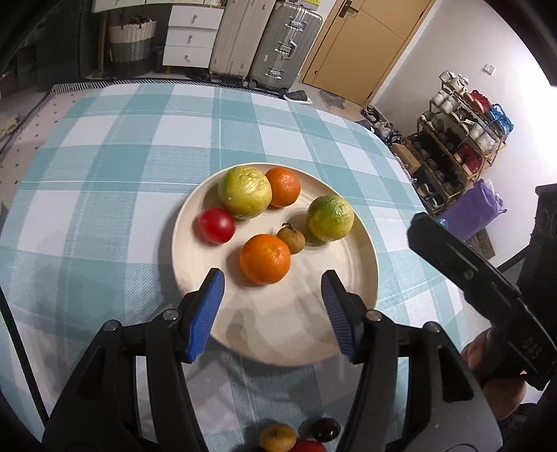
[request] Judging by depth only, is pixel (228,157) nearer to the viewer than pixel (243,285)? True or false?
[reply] False.
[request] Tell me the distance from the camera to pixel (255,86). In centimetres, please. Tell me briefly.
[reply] Roughly 138.0 cm from the viewpoint.
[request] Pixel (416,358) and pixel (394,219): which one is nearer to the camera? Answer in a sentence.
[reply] Pixel (416,358) is nearer.
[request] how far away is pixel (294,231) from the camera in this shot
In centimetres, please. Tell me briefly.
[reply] Looks like 19.2 cm.
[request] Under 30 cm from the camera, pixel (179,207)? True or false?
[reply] True.
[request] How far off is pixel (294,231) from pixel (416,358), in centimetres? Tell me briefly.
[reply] Roughly 14.8 cm in a straight line.
